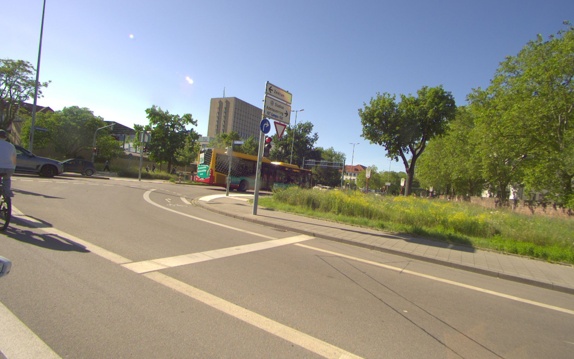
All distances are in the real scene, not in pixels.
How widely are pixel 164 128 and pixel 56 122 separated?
17.7 m

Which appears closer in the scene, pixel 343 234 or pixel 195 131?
pixel 343 234

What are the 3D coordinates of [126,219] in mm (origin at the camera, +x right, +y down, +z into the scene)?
(-4677, 873, 8502)

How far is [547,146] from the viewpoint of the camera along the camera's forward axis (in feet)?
102

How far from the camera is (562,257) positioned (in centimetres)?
890

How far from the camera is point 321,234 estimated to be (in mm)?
9658

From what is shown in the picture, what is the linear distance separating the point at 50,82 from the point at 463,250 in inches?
2813

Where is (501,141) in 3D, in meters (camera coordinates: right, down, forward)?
(26.31, -5.45, 36.33)

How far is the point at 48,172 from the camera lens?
18887 mm

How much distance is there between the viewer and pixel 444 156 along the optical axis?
46538 millimetres

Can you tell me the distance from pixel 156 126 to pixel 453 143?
5005cm

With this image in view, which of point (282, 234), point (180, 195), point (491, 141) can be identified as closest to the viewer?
point (282, 234)

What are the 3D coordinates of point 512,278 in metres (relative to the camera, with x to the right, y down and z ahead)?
(5.30, 2.06, 6.97)

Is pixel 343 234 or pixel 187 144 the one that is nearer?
pixel 343 234

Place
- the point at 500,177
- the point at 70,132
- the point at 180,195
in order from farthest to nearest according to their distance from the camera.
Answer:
1. the point at 500,177
2. the point at 70,132
3. the point at 180,195

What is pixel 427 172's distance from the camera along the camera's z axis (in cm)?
5084

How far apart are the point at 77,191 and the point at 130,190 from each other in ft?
9.26

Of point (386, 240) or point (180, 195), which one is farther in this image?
point (180, 195)

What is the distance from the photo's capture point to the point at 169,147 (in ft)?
163

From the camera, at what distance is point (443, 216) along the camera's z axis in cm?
1364

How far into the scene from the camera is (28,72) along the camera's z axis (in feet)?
167

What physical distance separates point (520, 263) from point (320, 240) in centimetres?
566

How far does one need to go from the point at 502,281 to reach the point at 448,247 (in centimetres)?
286
